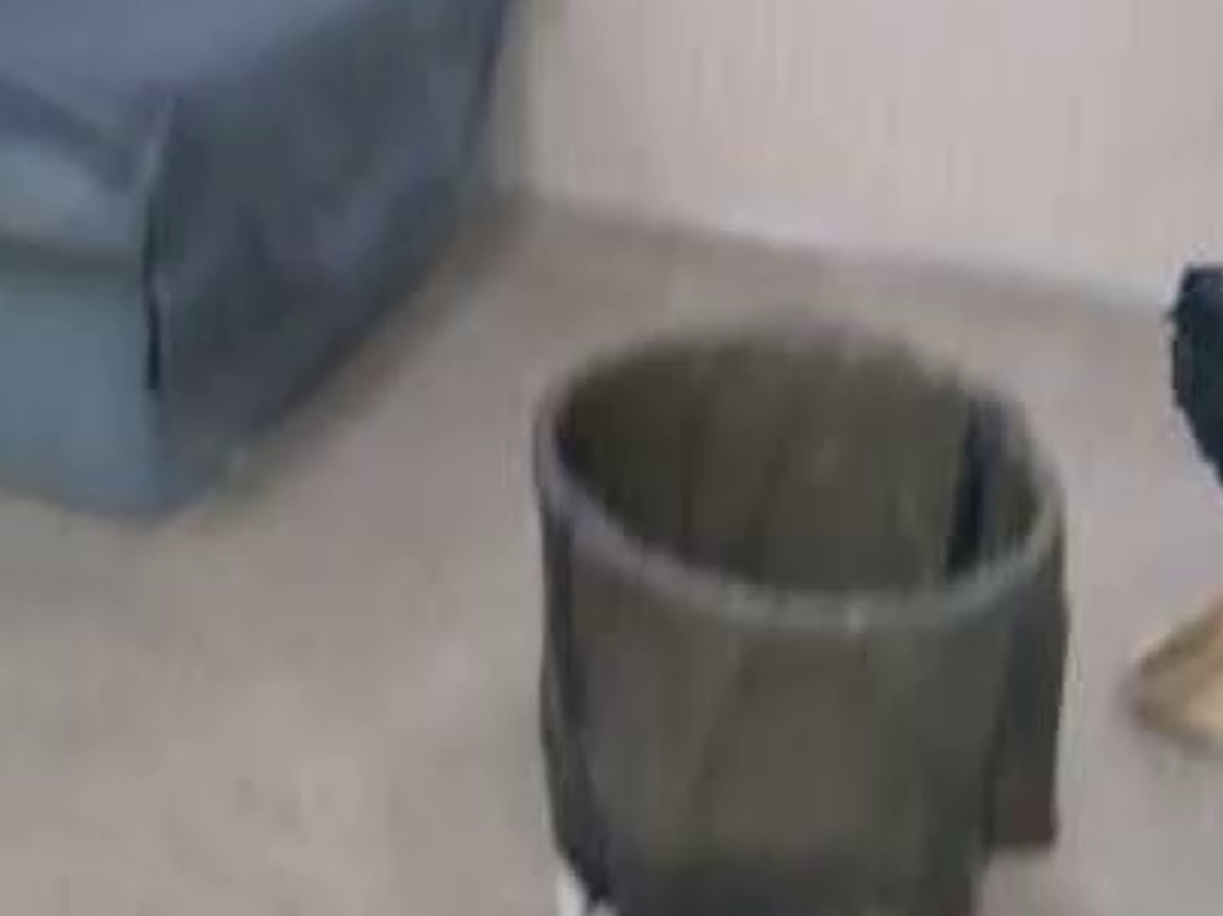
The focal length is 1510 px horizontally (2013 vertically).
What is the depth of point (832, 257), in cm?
178.1
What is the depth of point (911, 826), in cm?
60.9
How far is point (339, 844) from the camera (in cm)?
93.2
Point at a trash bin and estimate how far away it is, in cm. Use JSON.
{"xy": [798, 521], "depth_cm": 84.6}
